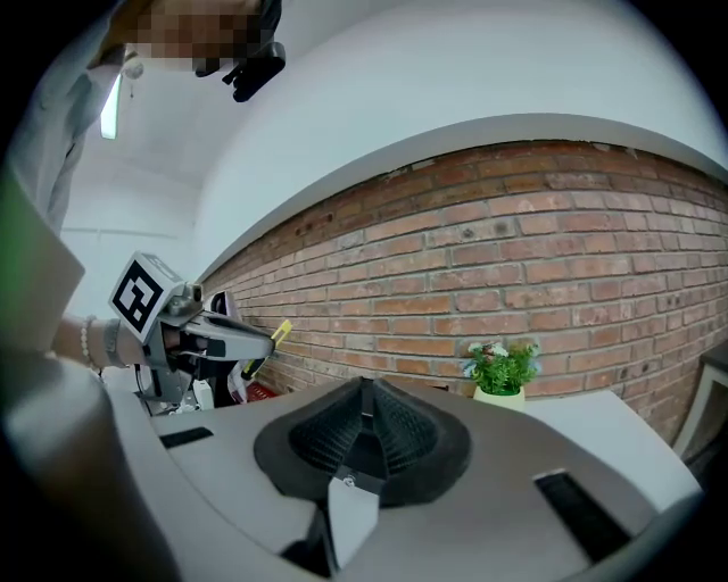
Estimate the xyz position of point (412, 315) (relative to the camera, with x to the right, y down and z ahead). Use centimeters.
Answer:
(14.2, 7.6, 49.5)

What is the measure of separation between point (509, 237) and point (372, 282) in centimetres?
42.1

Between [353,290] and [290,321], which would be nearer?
[353,290]

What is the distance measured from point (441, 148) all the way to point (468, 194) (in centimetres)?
15.4

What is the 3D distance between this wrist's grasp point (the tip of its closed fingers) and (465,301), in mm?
419

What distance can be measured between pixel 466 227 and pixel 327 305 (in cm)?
54.6

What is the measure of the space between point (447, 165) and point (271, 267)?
942 mm

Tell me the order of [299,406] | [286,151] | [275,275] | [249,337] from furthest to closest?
[275,275] > [286,151] > [249,337] > [299,406]

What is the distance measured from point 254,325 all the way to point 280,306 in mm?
372

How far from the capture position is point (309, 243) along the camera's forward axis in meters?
0.72

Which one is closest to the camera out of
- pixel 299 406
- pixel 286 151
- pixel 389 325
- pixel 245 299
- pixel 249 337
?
pixel 299 406

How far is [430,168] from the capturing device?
456 millimetres

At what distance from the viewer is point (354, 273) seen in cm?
59.8

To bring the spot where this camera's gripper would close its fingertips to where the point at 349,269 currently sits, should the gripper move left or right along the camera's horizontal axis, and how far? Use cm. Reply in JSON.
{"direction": "left", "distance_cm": 4.5}

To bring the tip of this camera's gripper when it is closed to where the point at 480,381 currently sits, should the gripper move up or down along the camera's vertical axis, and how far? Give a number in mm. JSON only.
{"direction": "down", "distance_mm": 162}

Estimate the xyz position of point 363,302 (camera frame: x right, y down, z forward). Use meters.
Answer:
(-0.003, 0.044, 0.578)

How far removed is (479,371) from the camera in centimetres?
34.1

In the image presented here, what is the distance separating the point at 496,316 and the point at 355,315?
1.418ft

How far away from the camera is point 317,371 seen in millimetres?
700

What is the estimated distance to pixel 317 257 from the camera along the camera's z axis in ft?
2.28

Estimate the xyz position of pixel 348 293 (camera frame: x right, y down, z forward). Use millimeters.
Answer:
(-56, 14, 610)

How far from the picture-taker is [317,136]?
49.7 cm

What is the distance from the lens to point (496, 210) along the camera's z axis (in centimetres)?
37.3

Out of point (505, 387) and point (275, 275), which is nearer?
point (505, 387)

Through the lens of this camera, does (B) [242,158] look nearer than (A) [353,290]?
No

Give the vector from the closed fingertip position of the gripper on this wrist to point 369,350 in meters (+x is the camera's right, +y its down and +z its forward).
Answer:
(0.023, 0.155, 0.460)

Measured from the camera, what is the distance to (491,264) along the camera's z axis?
0.39 metres
